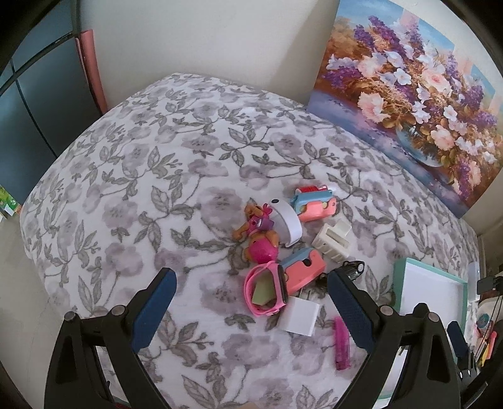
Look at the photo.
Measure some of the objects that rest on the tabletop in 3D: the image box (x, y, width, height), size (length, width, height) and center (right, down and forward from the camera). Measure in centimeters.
- pink smartwatch: [244, 261, 44, 55]; [5.6, 4.3, 4.0]; [1.4, 9.7, 20.2] cm

